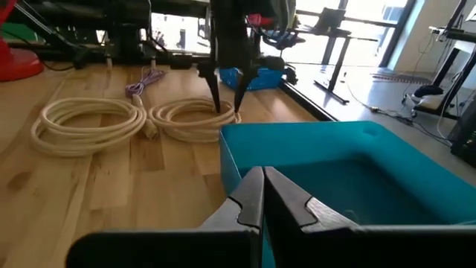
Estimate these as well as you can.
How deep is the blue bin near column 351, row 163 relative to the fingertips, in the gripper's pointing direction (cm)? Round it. 24 centimeters.
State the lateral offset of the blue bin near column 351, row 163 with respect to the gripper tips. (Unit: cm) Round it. Right: 16 centimeters.
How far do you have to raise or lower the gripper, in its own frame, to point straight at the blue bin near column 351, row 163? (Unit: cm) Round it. Down: 12 centimeters.
